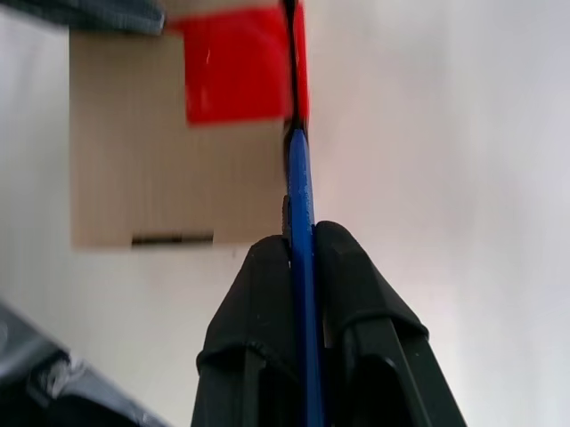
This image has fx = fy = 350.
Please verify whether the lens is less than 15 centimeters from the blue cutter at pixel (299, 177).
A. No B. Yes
B
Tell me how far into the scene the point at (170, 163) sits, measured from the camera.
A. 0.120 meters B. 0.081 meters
A
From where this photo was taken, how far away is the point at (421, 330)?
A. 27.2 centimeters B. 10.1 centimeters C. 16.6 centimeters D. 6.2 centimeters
D
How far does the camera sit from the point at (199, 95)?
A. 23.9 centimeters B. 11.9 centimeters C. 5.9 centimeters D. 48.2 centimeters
B
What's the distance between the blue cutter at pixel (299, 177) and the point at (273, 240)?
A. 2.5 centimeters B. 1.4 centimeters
A
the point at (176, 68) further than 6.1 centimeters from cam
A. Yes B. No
A
